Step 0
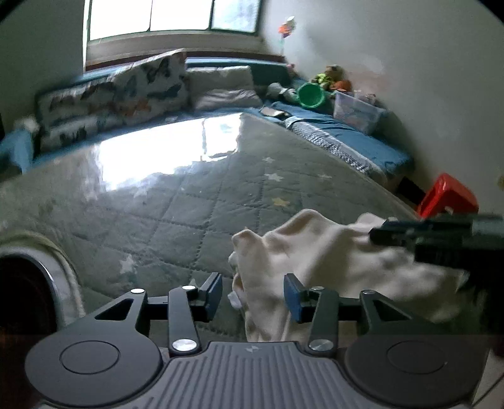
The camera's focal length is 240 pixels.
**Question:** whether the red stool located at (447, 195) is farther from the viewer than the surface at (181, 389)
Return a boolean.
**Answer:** true

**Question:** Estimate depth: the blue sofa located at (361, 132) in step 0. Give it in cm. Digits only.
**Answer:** 161.3

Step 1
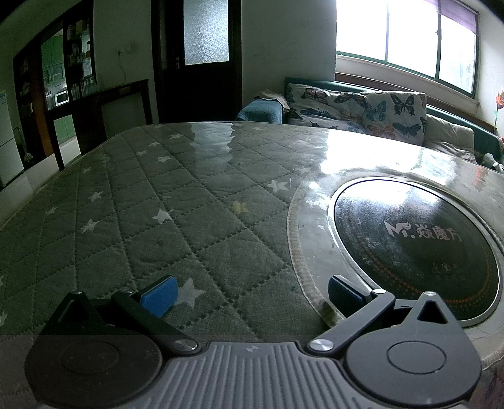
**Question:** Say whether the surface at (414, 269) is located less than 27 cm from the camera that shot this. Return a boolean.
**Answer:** true

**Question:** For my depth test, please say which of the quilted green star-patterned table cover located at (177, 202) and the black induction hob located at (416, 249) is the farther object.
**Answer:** quilted green star-patterned table cover

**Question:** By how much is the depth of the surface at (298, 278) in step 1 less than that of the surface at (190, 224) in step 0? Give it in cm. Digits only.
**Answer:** 8.2

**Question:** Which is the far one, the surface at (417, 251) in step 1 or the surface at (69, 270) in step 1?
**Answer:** surface at (417, 251) in step 1

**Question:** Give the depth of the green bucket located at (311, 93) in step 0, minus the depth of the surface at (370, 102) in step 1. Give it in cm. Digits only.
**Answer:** 39.3

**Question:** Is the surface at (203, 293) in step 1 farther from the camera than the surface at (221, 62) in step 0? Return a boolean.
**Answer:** false

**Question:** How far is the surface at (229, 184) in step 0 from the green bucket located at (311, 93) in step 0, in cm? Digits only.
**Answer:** 193.9

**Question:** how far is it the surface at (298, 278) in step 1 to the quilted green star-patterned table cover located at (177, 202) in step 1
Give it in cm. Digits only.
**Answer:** 15.5

